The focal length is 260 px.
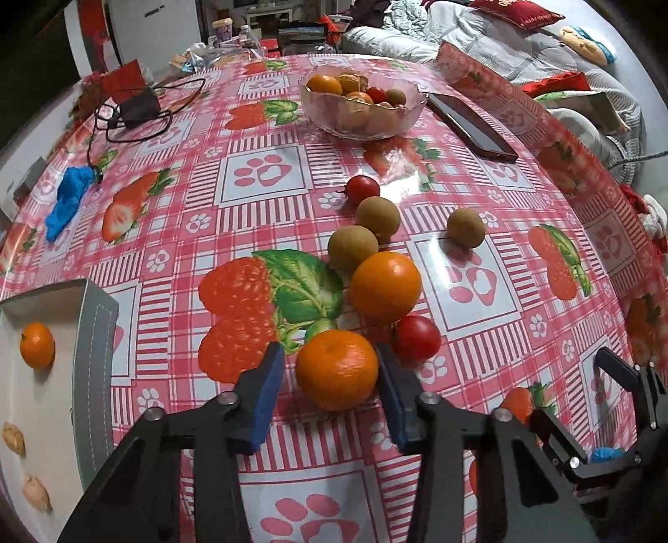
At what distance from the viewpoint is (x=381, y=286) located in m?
0.112

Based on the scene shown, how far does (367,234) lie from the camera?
131mm

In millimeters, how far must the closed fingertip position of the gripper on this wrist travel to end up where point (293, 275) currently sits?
46

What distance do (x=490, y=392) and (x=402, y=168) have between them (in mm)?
180

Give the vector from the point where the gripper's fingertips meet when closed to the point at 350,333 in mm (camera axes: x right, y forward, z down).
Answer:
(10, -24, -15)

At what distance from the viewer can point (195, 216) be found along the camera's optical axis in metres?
0.164

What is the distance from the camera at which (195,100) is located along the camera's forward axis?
10.91 inches

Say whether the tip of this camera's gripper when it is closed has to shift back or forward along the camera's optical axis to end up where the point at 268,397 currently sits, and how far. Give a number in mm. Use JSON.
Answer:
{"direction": "back", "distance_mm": 45}

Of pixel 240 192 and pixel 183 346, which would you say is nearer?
pixel 183 346

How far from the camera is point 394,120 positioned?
0.182 metres

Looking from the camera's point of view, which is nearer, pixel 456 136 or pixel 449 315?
pixel 449 315

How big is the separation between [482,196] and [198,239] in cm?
22.8

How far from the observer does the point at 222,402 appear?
7.3cm

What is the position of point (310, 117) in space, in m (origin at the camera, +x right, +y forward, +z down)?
(-0.016, 0.202, -0.156)

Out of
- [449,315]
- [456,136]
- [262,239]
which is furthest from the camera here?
[456,136]

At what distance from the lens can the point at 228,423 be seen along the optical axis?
67 millimetres

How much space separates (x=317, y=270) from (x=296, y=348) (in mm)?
46

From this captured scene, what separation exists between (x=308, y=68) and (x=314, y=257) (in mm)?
401

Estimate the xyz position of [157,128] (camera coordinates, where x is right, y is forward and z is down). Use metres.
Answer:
(-0.233, 0.244, -0.215)

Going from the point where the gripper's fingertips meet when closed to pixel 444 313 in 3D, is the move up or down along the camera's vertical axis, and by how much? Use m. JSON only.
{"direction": "up", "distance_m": 0.019}

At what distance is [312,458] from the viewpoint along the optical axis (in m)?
0.101

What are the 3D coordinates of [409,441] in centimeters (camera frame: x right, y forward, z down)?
(2.4, 6.3, 4.6)

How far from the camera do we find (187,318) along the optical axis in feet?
0.427

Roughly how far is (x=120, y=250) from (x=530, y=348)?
0.303m

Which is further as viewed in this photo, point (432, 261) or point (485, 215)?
point (485, 215)

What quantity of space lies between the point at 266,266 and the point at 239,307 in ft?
0.095

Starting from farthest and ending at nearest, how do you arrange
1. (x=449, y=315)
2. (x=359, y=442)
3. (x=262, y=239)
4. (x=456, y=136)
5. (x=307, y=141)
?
(x=456, y=136) > (x=307, y=141) > (x=262, y=239) > (x=449, y=315) > (x=359, y=442)
